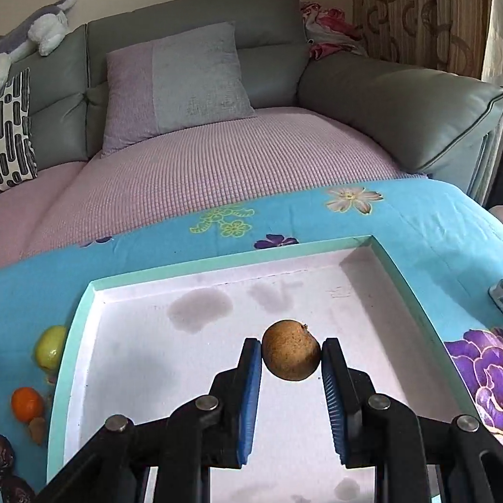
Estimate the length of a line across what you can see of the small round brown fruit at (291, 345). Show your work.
Real size ≈ 2.5 cm
Edge pixels: (291, 319), (291, 380)
Size in the image = 380 - 319 = 61 px
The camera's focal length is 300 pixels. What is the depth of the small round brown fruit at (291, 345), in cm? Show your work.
Depth = focal length × real size / size in the image = 300 × 2.5 / 61 = 12.3 cm
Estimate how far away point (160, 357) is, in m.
0.224
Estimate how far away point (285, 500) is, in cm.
14.5
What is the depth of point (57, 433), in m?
0.144
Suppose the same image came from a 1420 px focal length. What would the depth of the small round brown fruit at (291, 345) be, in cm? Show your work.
Depth = focal length × real size / size in the image = 1420 × 2.5 / 61 = 58.2 cm
